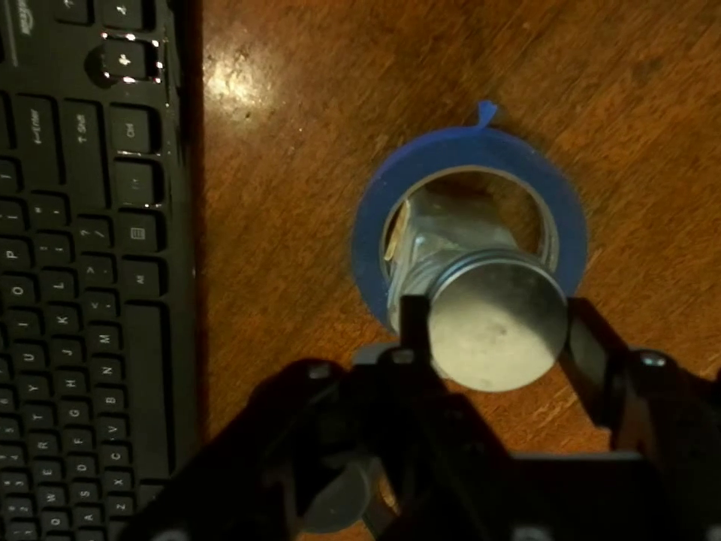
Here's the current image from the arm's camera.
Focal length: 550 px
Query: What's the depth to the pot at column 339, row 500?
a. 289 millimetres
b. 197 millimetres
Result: a
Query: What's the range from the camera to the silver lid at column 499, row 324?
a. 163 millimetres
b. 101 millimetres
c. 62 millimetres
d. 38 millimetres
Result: a
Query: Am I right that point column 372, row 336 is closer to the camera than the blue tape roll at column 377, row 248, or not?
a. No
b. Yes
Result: a
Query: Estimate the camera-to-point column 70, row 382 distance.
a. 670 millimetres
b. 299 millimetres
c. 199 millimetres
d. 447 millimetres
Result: b
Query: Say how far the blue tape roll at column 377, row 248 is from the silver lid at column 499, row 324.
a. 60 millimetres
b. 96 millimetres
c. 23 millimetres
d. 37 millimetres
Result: b
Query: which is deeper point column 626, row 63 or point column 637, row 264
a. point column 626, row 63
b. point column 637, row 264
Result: b
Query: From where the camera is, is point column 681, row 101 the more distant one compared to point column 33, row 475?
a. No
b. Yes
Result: a
